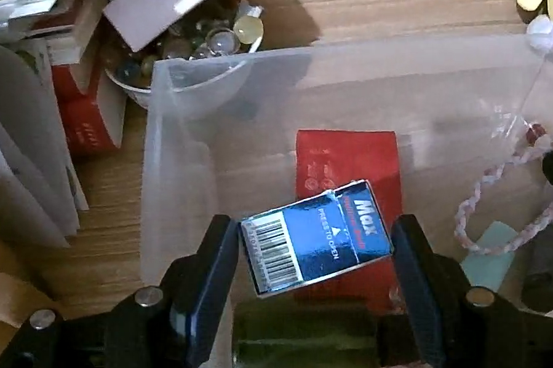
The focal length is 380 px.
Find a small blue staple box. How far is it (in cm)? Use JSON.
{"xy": [316, 254], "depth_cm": 11.6}
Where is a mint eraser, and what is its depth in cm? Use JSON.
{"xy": [485, 266], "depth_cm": 17.0}
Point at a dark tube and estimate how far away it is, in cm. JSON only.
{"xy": [547, 263], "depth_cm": 15.5}
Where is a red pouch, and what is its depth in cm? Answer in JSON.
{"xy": [346, 156], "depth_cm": 19.8}
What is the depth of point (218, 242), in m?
0.10
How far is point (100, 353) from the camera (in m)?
0.06
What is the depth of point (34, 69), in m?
0.15
